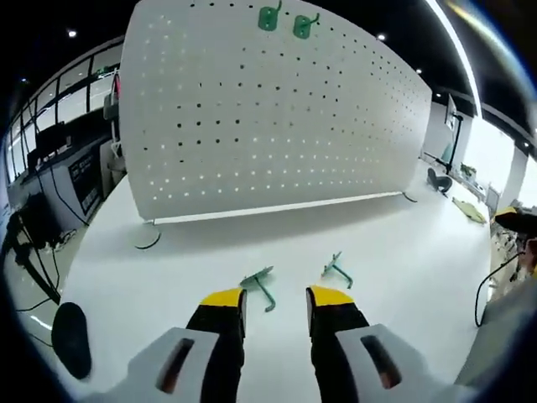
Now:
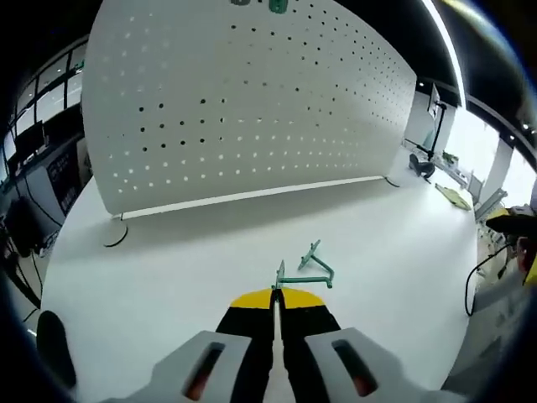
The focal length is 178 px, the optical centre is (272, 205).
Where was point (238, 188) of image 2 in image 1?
[267, 202]
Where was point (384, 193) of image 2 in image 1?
[402, 208]
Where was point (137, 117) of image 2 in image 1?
[174, 132]
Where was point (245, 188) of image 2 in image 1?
[273, 202]
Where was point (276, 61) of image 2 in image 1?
[302, 85]
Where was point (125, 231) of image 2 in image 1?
[158, 235]
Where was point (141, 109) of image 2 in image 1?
[179, 125]
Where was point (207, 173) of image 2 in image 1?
[239, 187]
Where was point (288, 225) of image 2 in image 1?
[312, 237]
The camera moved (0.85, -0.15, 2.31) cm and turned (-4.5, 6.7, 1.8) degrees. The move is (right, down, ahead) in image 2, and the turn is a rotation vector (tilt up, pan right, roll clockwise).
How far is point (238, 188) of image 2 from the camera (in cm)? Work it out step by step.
Same point in image 1: (267, 202)
Lens distortion: small
With the camera's turn undone = (267, 202) rotated by (4.5, -6.7, -1.8) degrees = (246, 188)
Parallax in x = 246 - 238 = 8 px, too small to triangulate
Estimated depth ≈ 27.4 cm
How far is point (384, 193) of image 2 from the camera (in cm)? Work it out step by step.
Same point in image 1: (402, 208)
Lens distortion: too large to triangulate
Estimated depth ≈ 39.3 cm
